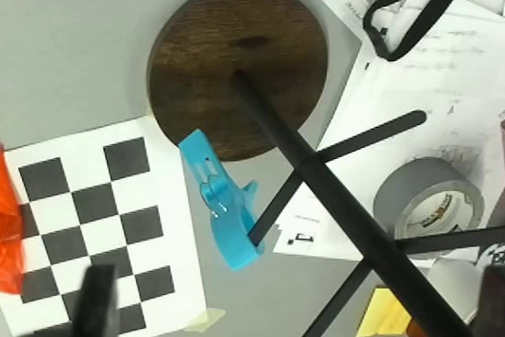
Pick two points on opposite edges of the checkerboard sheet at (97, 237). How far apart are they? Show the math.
True size: about 17.8 cm
Edge pixels: (21, 251), (191, 220)
Size in pixels = sqrt((191 - 21)^2 + (251 - 220)^2) = 173 px
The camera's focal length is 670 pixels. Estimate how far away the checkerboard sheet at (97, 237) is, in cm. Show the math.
Distance = focal length * true size / size in pixels = 670 * 17.8 / 173 = 68.9 cm
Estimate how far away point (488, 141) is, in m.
0.718
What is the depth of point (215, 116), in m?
0.619
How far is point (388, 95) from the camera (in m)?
0.659
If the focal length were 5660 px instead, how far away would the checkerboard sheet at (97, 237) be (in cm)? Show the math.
Distance = focal length * true size / size in pixels = 5660 * 17.8 / 173 = 582.4 cm
